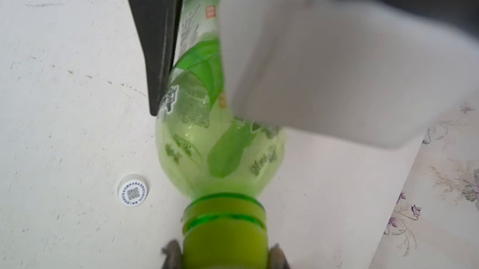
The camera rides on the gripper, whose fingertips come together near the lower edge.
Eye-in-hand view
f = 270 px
What left-right and up-down translation of the end effector aligns it with the yellow-green cap at 223,262, leaving depth alone in centimeters?

0.1 cm to the left, then 1.2 cm up

Camera view: the white cap at 133,193 left or right of the gripper?

left

Need depth of the white cap at 133,193 from the camera. Report lengths in centimeters.

30.6 cm

